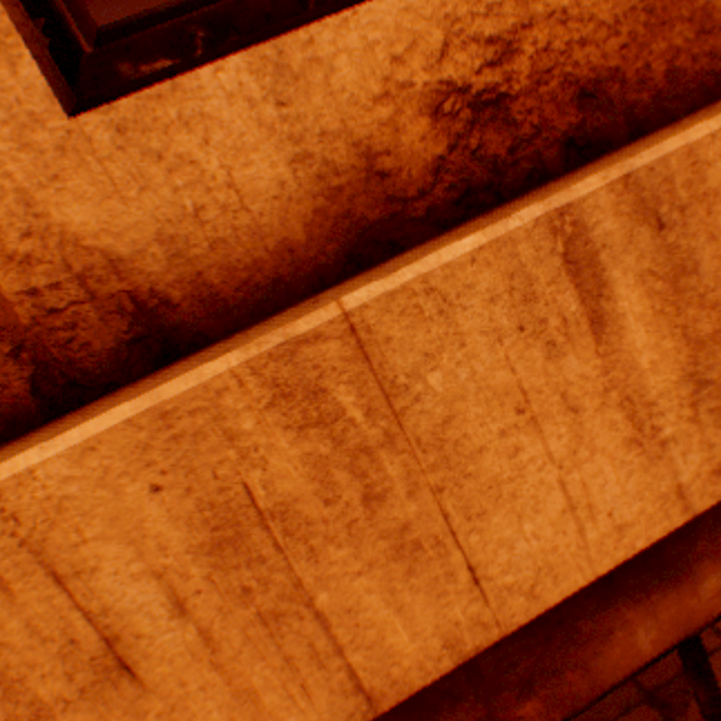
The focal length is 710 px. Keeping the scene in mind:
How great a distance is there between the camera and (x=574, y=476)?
1.21 metres

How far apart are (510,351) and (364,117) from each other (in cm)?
44

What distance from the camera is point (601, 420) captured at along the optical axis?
3.92 feet

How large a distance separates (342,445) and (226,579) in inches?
10.5

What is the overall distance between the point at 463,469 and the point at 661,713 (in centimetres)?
325

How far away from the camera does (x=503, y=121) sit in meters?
1.18

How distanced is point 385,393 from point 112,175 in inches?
19.8

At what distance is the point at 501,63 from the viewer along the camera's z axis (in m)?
1.16

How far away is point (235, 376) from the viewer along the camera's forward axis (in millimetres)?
1065

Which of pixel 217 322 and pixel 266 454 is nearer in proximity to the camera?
pixel 266 454

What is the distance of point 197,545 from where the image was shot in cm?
111

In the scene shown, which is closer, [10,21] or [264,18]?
[10,21]

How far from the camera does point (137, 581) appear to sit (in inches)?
43.7

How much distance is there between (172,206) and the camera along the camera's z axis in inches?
44.4

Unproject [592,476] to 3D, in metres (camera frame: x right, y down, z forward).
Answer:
(0.42, 0.21, 1.22)

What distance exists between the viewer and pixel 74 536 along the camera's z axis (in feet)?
3.54

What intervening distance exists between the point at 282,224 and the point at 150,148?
210 millimetres

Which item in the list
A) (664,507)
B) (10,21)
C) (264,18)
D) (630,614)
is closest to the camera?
(10,21)

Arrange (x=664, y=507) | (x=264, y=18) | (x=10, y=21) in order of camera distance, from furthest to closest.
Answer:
(x=664, y=507)
(x=264, y=18)
(x=10, y=21)

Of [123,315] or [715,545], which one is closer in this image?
[123,315]

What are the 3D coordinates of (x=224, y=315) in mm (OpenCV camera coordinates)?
(-203, -70, 1177)

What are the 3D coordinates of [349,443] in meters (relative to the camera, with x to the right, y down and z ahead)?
(-0.01, 0.13, 1.12)

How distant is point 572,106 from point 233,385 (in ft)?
2.41
